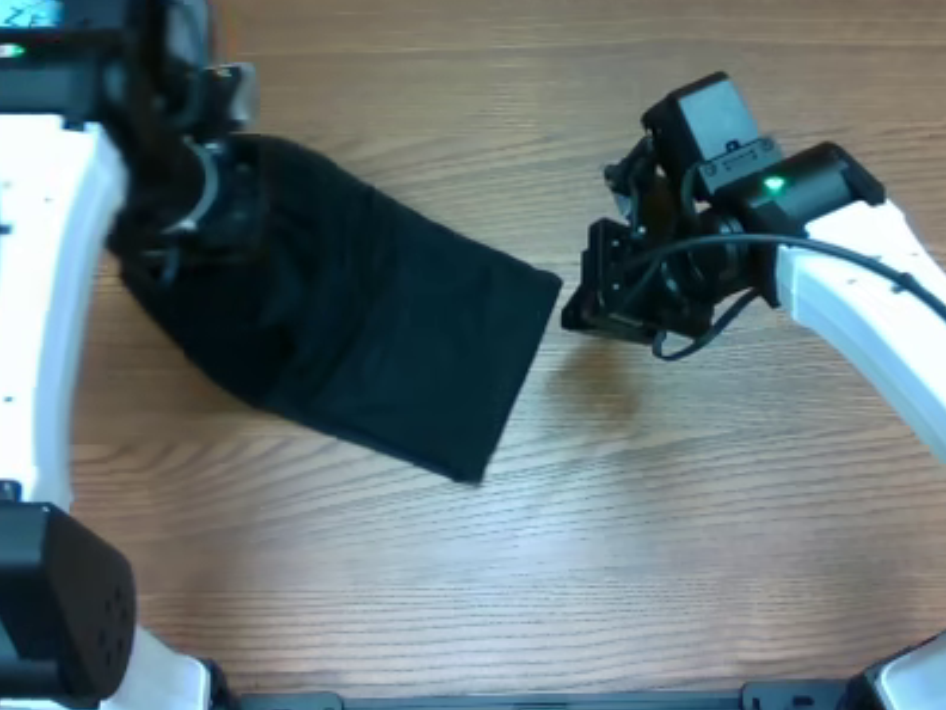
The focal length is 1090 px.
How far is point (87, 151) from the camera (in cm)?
49.3
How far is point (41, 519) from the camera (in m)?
0.407
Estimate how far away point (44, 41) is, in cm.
51.2
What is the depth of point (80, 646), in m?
0.441
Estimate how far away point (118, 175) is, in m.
0.531
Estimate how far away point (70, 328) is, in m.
0.489
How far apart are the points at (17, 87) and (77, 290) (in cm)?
9.7
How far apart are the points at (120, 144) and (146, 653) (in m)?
0.279
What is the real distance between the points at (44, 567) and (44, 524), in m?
0.016
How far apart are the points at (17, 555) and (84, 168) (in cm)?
17.8
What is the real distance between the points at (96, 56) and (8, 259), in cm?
10.8
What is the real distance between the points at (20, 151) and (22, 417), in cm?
12.4
